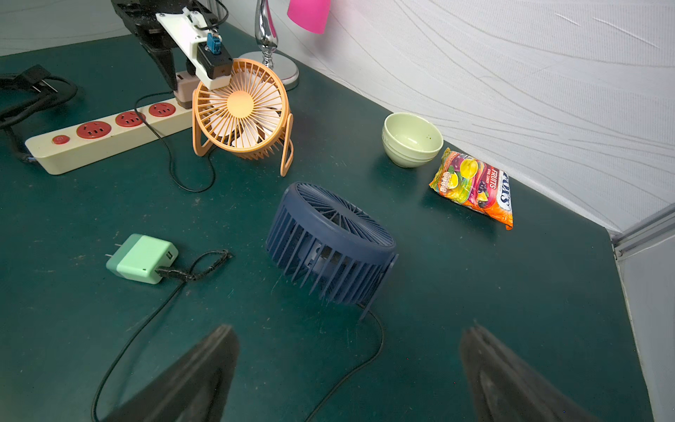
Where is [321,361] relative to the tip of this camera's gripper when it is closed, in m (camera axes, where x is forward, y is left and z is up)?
(0.162, 0.028, -0.105)

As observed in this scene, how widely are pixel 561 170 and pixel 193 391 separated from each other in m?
0.680

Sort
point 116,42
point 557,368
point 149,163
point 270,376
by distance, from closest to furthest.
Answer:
point 270,376
point 557,368
point 149,163
point 116,42

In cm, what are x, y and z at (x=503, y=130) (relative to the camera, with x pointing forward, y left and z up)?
(51.8, -35.1, 15.7)

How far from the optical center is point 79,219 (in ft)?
0.962

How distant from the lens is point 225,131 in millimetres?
349

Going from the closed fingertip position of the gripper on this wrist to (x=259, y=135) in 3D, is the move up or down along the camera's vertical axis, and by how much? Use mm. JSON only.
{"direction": "up", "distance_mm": 152}

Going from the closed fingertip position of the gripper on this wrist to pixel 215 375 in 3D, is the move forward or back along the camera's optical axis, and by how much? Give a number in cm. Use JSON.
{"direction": "back", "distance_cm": 1.8}

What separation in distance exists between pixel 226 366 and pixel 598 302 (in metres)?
0.551

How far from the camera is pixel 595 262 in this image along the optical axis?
437 millimetres

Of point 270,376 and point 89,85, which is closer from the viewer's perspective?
point 270,376

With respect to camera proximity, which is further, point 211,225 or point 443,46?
point 443,46

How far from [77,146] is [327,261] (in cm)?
38.8

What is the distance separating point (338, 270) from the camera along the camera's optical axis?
221mm

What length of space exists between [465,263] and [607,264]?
0.307 meters

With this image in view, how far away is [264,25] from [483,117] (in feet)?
1.676

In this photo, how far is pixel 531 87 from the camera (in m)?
0.460

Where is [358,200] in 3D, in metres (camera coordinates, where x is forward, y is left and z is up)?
(0.407, -0.027, 0.010)

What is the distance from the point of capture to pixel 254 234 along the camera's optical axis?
1.082 feet

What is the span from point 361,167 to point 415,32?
0.304 meters

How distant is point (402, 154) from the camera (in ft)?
1.407

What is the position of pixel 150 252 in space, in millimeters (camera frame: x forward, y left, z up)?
(260, 212, -47)

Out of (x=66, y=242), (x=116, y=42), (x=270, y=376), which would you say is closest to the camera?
(x=270, y=376)

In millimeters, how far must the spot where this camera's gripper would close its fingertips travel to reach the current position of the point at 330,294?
136

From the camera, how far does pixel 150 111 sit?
0.385 m

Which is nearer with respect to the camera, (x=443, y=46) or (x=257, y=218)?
(x=257, y=218)

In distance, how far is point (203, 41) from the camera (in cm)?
31.1
